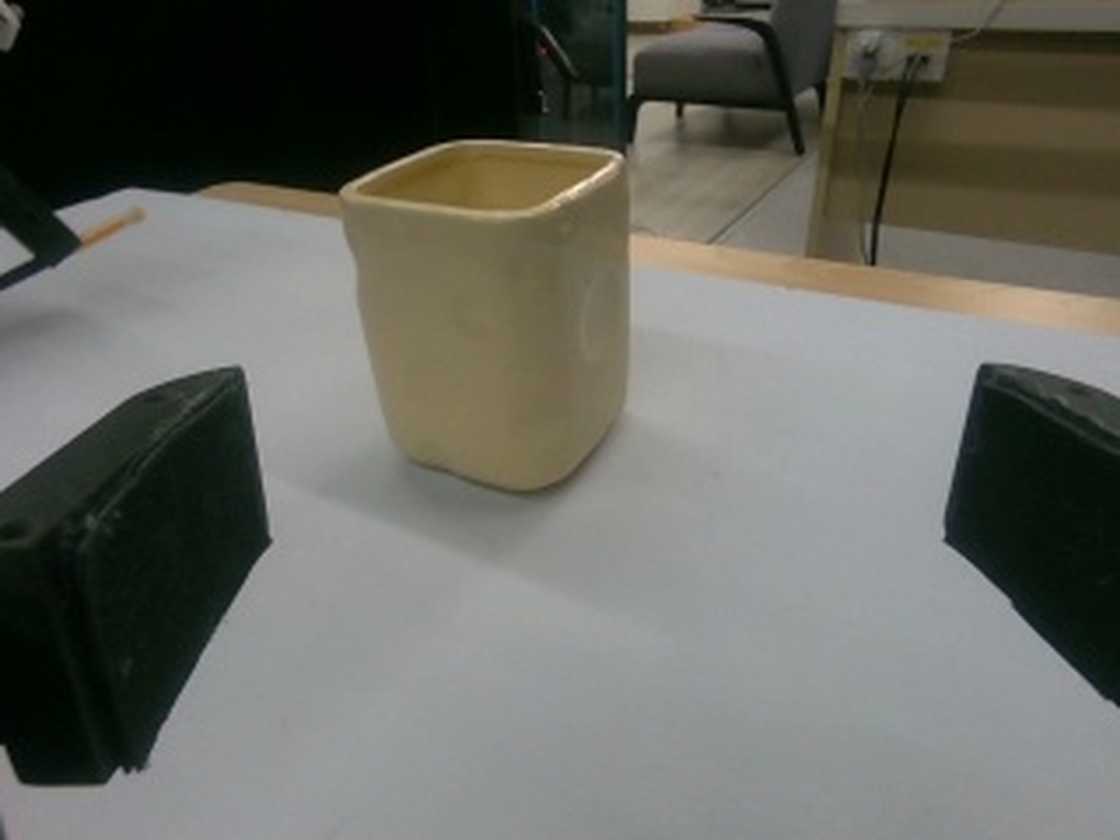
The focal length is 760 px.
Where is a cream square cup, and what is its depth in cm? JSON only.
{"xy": [488, 218], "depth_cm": 22.8}
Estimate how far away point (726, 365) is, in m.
0.368
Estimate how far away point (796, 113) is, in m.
3.310
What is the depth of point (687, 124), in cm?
389.0
